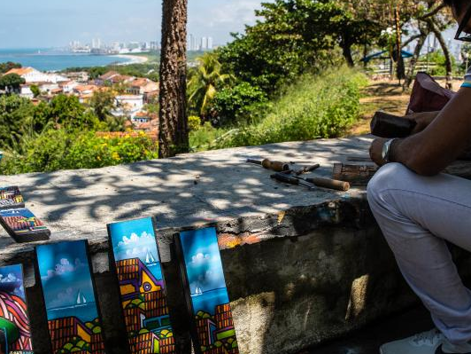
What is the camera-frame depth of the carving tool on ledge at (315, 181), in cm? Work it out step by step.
Edges: (271, 178), (350, 186)
Physical size across the view ≈ 40.0 cm
Apparent size = √((350 − 271)² + (186 − 178)²) = 79 px
Focal length ≈ 560 px
Depth = focal length × physical size / apparent size = 560 × 40.0 / 79 = 283.5 cm
